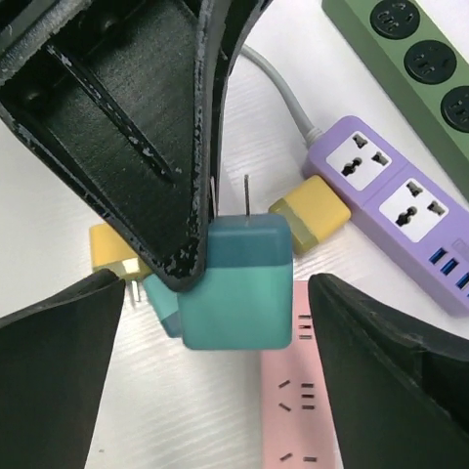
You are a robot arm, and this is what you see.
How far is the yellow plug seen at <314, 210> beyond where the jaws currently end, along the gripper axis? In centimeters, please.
Approx. 10.0 centimeters
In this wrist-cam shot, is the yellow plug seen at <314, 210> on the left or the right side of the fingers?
Right
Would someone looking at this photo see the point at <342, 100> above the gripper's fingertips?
Yes
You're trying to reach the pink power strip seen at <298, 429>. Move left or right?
Right
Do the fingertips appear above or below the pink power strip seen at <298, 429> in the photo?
Above
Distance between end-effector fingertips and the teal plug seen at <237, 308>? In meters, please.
Approx. 0.022 meters
